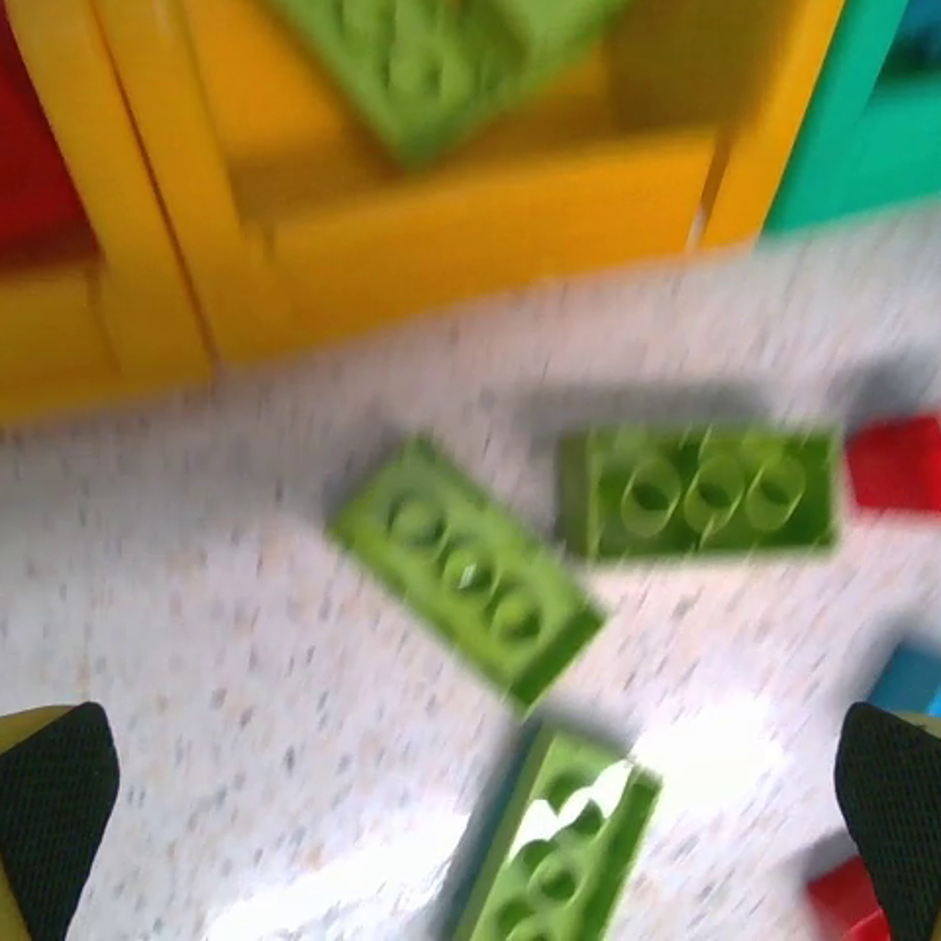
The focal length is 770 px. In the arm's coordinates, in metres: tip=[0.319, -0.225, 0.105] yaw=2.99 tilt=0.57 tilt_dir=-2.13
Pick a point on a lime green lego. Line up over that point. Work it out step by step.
Lime green lego: at (420, 524)
Going straight down, the gripper lands at: (385, 629)
Offset right in the image ≈ 0.007 m
Offset up in the image ≈ 0.025 m
Image right, in the arm's axes = (cos(yaw), sin(yaw)) = (cos(2.99), sin(2.99)) = (-0.989, 0.151)
Image up, in the arm's axes = (-sin(yaw), cos(yaw)) = (-0.151, -0.989)
Move = offset right × image right + offset up × image up = 0.007 × (-0.989, 0.151) + 0.025 × (-0.151, -0.989) = (-0.011, -0.024) m
New position = tip + move = (0.319, -0.225) + (-0.011, -0.024) = (0.308, -0.249) m
Distance to move = √((-0.011)² + (-0.024)²) = 0.026 m
Lined up to begin with (within 0.02 m)? 0.026 ≥ 0.02, so no
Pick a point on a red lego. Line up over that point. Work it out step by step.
Red lego: at (934, 465)
Going straight down, the gripper lands at: (385, 629)
Offset right in the image ≈ 0.126 m
Offset up in the image ≈ 0.038 m
Image right, in the arm's axes = (cos(yaw), sin(yaw)) = (cos(2.99), sin(2.99)) = (-0.989, 0.151)
Image up, in the arm's axes = (-sin(yaw), cos(yaw)) = (-0.151, -0.989)
Move = offset right × image right + offset up × image up = 0.126 × (-0.989, 0.151) + 0.038 × (-0.151, -0.989) = (-0.130, -0.019) m
New position = tip + move = (0.319, -0.225) + (-0.130, -0.019) = (0.189, -0.244) m
Distance to move = √((-0.130)² + (-0.019)²) = 0.131 m
Lined up to begin with (within 0.02 m)? 0.131 ≥ 0.02, so no
